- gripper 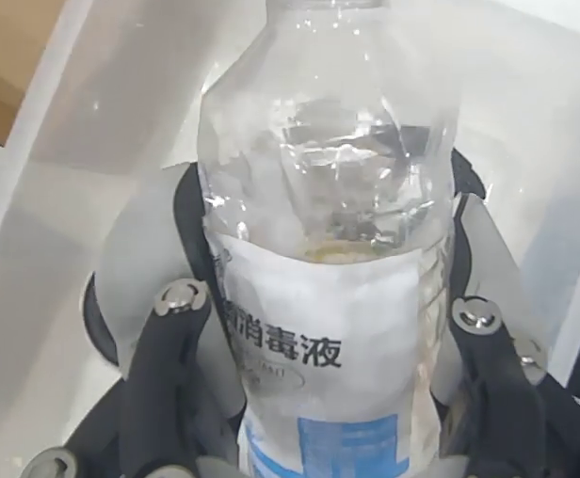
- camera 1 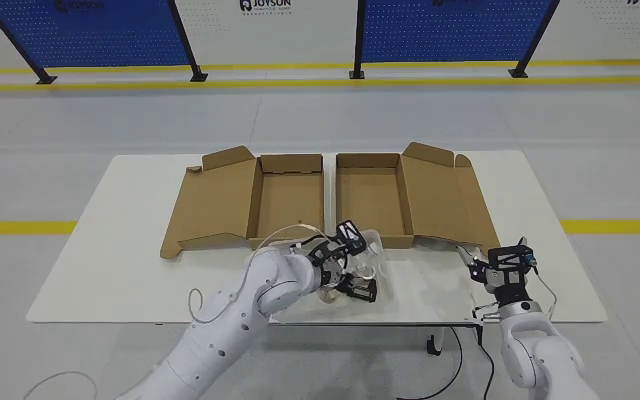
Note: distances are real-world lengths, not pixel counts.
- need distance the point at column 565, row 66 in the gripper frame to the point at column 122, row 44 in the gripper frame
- About 6.4 in.
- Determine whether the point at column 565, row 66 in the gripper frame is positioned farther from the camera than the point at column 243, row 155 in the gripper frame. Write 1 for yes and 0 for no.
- 1
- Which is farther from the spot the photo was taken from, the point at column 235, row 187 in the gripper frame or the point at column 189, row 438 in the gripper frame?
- The point at column 235, row 187 in the gripper frame.
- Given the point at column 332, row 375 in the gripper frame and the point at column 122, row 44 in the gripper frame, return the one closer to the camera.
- The point at column 332, row 375 in the gripper frame.
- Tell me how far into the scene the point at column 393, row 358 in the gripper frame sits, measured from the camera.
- About 4.0 in.
